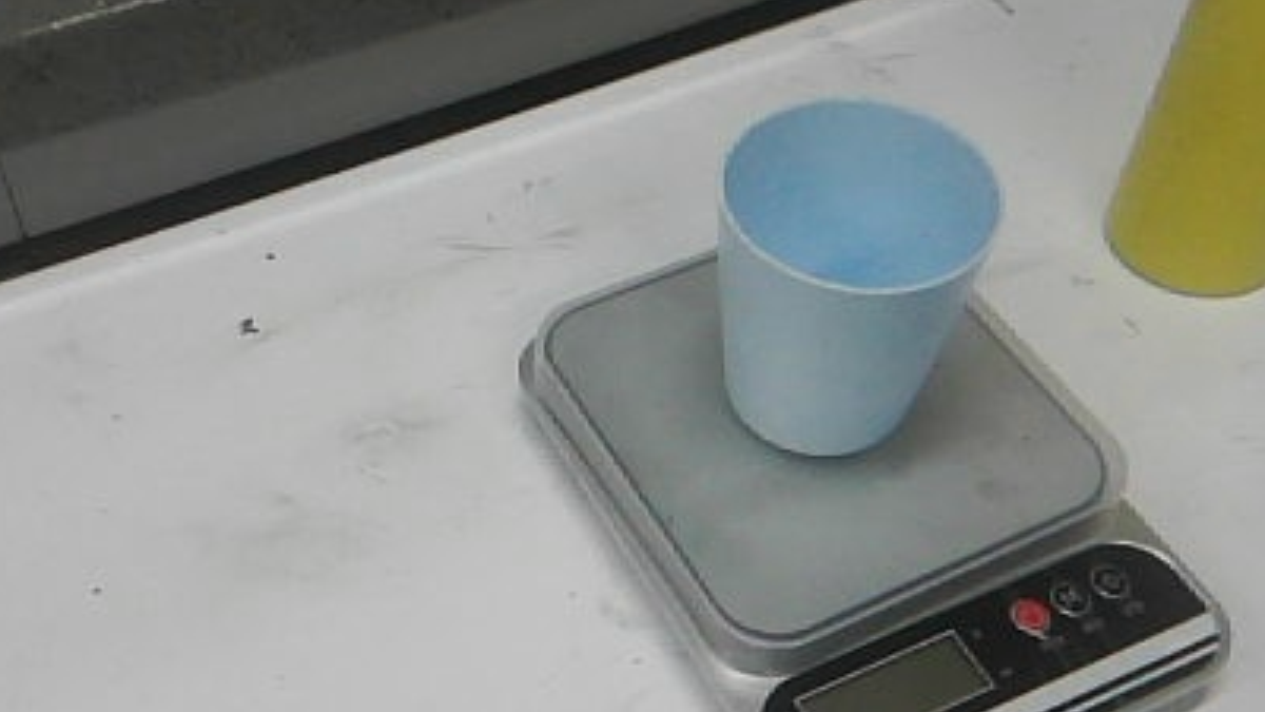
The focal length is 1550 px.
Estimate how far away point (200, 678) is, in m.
0.459
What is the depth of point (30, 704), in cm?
45.3
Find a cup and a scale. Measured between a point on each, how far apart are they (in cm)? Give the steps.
Cup: pixel (855, 204), depth: about 44.3 cm
Scale: pixel (937, 615), depth: about 44.8 cm
Gap across the image: about 12.0 cm
Depth gap = 44.8 - 44.3 = 0.5 cm
Straight-line distance = sqrt(gap across the image^2 + depth gap^2) = sqrt(12.0^2 + 0.5^2) = 12.0 cm
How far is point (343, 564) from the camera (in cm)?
48.4
